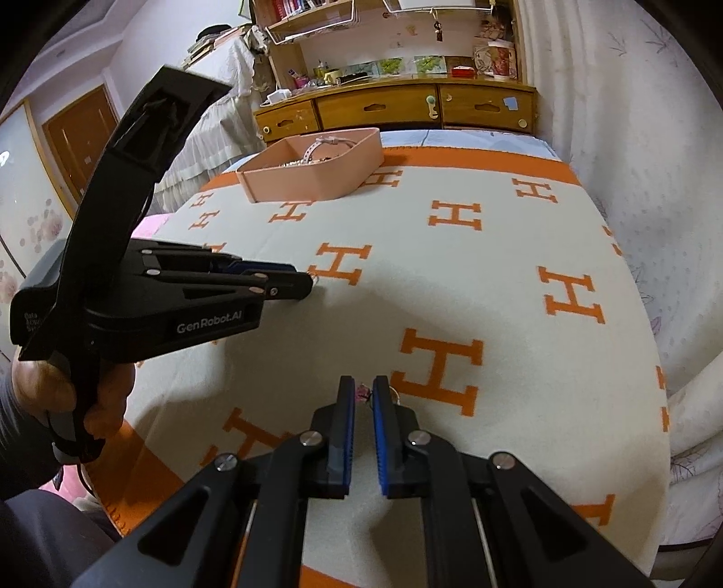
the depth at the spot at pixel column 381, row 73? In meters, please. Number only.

1.068

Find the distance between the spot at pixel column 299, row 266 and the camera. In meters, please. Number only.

0.219

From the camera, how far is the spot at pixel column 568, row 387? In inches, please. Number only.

4.5

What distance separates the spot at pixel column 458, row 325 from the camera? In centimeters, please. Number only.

15.4

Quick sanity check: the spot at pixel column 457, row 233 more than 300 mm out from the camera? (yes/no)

no

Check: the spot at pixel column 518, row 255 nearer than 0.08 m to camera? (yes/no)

no

